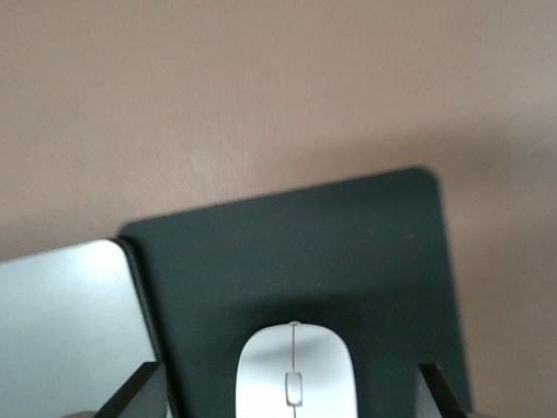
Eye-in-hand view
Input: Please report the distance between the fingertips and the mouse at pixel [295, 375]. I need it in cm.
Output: 3.5cm.
